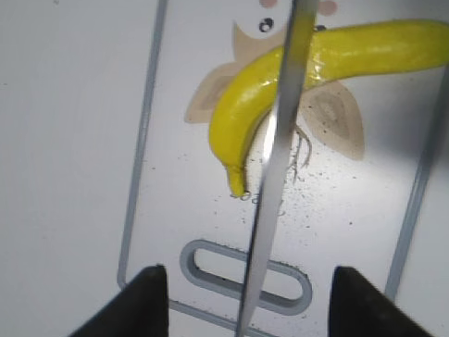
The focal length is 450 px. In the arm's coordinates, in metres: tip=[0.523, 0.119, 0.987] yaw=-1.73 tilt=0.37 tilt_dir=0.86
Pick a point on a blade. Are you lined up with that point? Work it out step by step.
Blade: pixel (279, 149)
Where the gripper would land: (341, 178)
Gap right in the image: about -0.046 m
Gap up in the image: about 0.019 m
Image right, in the arm's axes = (cos(yaw), sin(yaw)) = (cos(-1.73), sin(-1.73)) = (-0.159, -0.987)
Image up, in the arm's axes = (-sin(yaw), cos(yaw)) = (0.987, -0.159)
Move = gap right * image right + gap up * image up = -0.046 * (-0.159, -0.987) + 0.019 * (0.987, -0.159) = (0.026, 0.042) m
New position = tip + move = (0.523, 0.119) + (0.026, 0.042) = (0.549, 0.161) m
Distance to move = sqrt(0.026^2 + 0.042^2) = 0.049 m
Lined up (within 0.02 m)? 0.049 >= 0.02, so no
